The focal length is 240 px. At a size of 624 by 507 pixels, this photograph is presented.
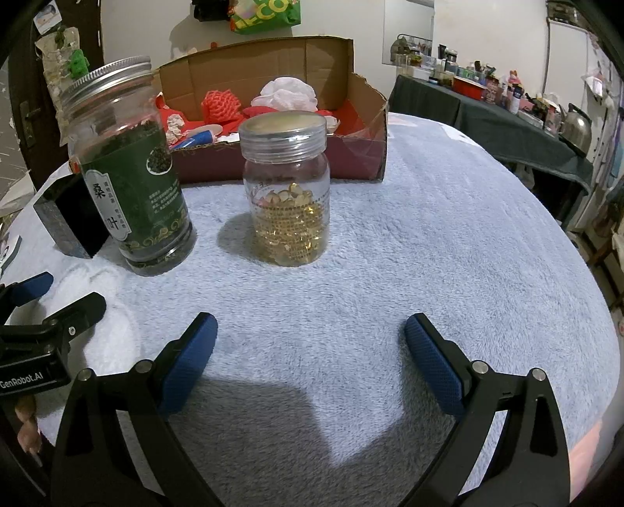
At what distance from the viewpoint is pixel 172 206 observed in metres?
0.122

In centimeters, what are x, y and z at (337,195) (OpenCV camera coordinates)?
(2.2, -4.2, 18.4)

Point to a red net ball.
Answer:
(220, 105)

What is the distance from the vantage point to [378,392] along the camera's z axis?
86 millimetres

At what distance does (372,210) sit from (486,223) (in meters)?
0.103

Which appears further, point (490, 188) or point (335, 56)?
point (335, 56)

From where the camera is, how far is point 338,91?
34.6 centimetres

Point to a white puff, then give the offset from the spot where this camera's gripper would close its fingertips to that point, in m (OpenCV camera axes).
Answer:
(289,94), offset (-0.029, -0.249, 0.152)

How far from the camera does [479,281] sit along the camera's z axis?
12.3 centimetres

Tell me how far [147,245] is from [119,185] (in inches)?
1.59

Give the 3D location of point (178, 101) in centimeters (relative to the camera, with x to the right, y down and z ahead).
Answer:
(-25.2, -28.1, 34.7)

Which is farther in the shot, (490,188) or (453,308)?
(490,188)

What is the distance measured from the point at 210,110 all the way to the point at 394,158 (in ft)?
0.884

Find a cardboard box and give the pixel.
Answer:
(367, 117)

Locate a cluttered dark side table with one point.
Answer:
(507, 129)

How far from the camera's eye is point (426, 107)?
77.9cm

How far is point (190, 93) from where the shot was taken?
0.339 meters

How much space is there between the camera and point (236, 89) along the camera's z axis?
0.343 meters

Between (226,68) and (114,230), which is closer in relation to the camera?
(114,230)

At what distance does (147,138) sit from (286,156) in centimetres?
7.3

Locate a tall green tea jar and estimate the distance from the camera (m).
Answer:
(133, 172), 0.091 m

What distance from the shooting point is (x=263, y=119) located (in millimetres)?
97
